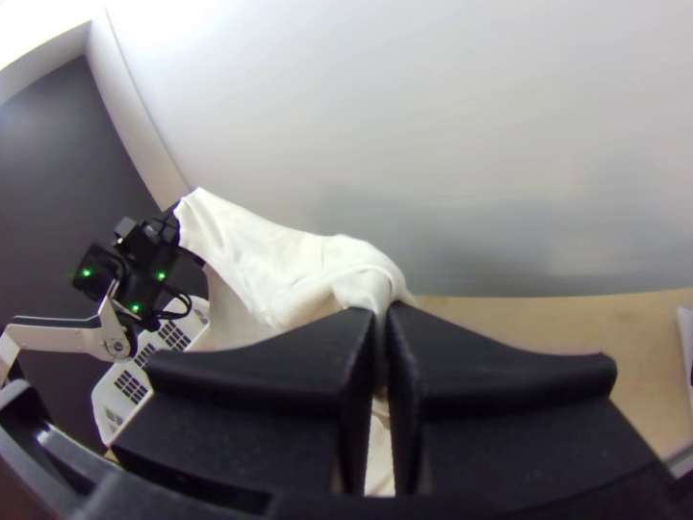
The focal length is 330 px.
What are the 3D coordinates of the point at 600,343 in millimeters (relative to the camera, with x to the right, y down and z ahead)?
(306, 115, 312)

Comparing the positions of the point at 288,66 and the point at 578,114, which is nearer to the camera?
the point at 578,114

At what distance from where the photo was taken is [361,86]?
0.492 metres

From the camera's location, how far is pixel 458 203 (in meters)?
0.547

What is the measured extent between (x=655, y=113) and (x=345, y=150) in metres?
0.540

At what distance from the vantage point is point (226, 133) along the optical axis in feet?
2.556

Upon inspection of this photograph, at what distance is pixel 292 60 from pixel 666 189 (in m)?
0.675

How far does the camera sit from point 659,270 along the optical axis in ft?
1.240

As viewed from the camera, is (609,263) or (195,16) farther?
(195,16)

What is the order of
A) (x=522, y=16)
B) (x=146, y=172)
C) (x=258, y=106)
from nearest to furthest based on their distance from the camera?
(x=522, y=16) < (x=258, y=106) < (x=146, y=172)

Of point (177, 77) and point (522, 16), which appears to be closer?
point (522, 16)

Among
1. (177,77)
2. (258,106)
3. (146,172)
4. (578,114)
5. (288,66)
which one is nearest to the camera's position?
(578,114)

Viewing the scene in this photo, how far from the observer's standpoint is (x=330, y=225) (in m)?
0.787

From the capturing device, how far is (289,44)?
0.504 meters

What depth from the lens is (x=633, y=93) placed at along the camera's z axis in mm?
260

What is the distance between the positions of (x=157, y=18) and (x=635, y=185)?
3.828 ft

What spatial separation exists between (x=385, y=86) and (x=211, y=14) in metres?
0.460

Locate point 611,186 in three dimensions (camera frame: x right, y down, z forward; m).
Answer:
(0.388, -0.098, 0.362)

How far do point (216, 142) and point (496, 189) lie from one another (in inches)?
28.91

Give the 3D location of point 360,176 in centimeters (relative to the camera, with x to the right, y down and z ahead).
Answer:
(2.6, -16.2, 63.1)

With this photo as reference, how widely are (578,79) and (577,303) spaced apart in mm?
308

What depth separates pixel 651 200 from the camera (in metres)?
0.331

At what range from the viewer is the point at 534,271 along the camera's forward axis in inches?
21.39
